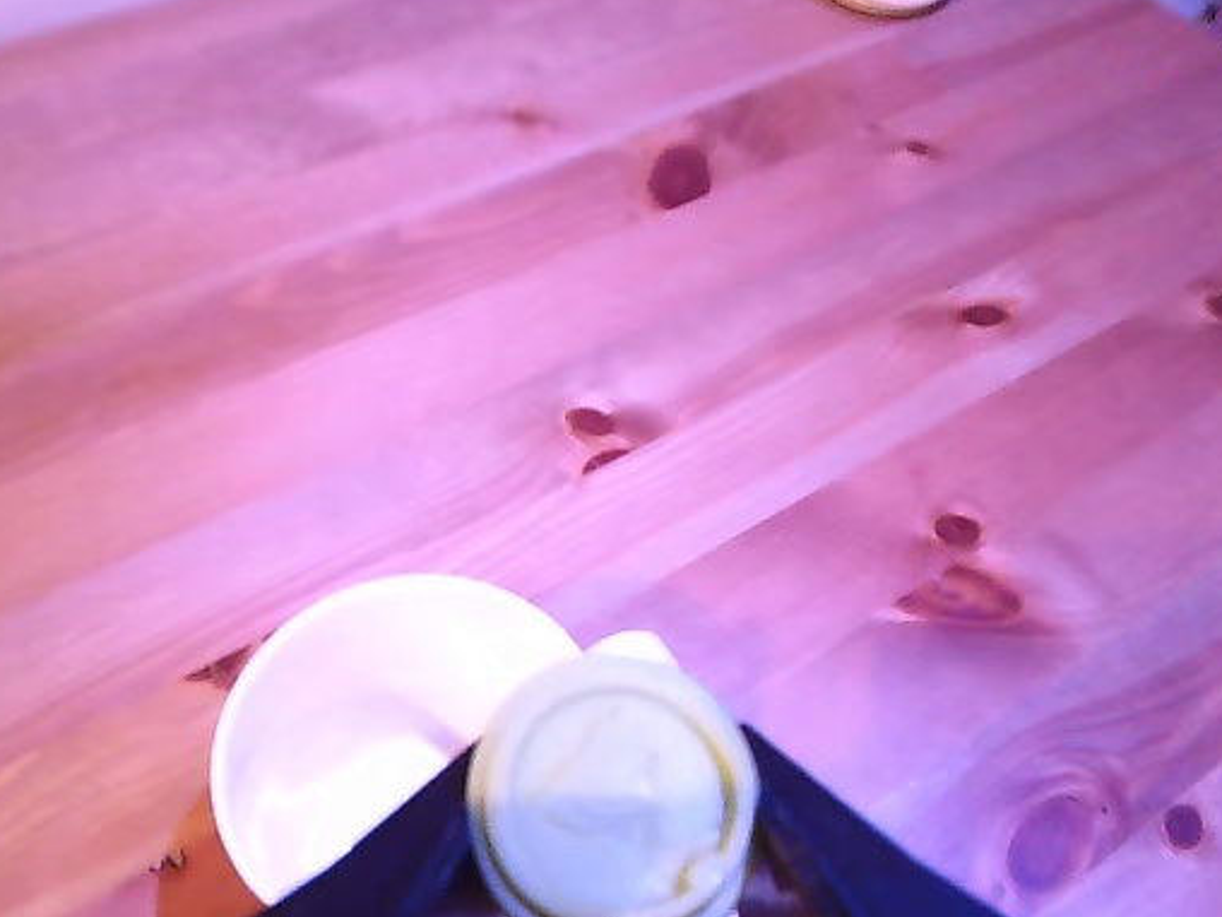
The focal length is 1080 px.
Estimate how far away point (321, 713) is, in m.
0.267
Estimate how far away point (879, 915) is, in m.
0.083
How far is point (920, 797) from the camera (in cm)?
31.3
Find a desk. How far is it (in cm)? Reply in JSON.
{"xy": [804, 367], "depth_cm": 40.3}
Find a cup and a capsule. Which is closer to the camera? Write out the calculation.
Cup: at (371, 716), depth ≈ 28.6 cm
Capsule: at (612, 807), depth ≈ 10.4 cm
Depths: 10.4 < 28.6
Closer to the camera: capsule
